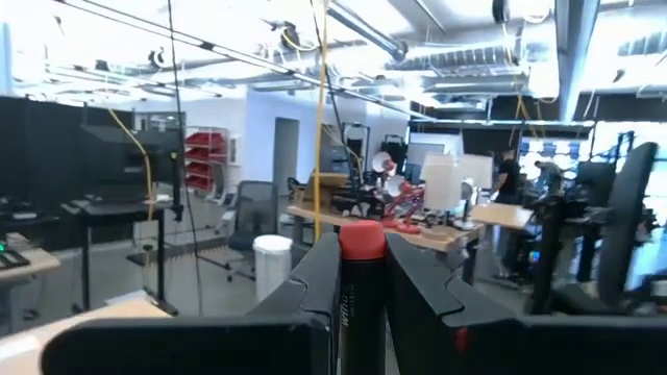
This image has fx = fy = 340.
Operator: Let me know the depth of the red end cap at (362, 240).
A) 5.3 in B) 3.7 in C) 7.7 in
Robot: B)
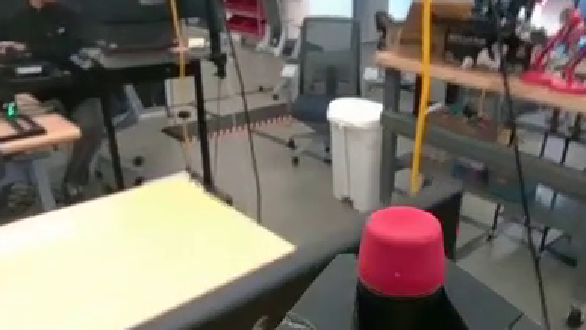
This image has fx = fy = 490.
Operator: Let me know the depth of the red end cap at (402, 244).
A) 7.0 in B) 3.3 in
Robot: B)
